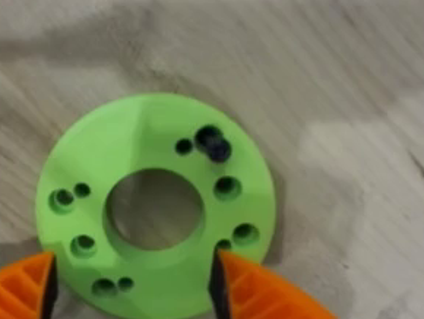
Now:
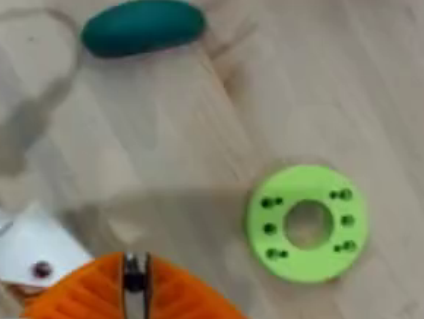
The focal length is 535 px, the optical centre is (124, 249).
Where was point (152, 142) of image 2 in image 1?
out of view
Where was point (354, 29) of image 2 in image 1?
out of view
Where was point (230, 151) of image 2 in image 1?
out of view
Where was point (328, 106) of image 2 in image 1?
out of view
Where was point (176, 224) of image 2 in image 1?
out of view
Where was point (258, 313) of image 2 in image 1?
out of view
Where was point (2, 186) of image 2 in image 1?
out of view
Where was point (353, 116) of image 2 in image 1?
out of view
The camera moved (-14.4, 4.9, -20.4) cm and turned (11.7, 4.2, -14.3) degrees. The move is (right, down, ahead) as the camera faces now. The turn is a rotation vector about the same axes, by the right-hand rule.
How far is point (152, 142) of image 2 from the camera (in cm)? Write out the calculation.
Match in image 1: out of view, so can't triangulate
Estimated depth ≈ 41.6 cm
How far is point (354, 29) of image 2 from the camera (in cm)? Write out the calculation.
Match in image 1: out of view, so can't triangulate
Estimated depth ≈ 40.1 cm
